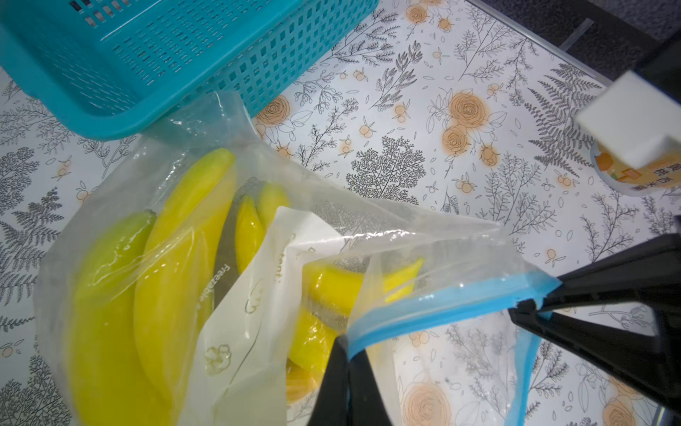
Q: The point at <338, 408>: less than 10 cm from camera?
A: Yes.
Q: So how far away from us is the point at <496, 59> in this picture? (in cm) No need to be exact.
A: 29 cm.
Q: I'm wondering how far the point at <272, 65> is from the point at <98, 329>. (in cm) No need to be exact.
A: 22 cm.
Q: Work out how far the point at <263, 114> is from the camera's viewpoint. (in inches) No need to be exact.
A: 10 in.
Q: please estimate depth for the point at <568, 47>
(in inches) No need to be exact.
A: 14 in.
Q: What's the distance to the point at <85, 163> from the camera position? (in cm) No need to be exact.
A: 24 cm.
